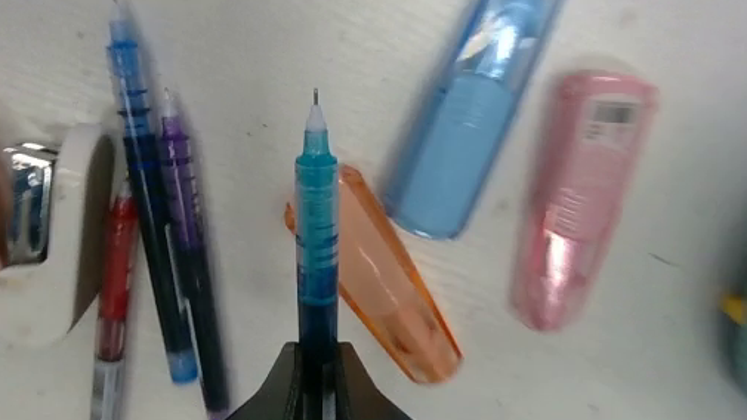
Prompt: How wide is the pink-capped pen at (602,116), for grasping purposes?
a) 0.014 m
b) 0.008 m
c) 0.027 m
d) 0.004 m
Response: c

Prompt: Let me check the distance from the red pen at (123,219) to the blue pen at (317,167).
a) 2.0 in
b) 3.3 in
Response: b

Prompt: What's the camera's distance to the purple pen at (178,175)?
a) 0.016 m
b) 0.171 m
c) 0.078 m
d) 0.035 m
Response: b

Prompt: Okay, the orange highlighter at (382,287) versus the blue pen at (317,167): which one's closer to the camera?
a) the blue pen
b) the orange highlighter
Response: a

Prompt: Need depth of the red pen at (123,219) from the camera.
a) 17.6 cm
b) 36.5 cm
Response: a

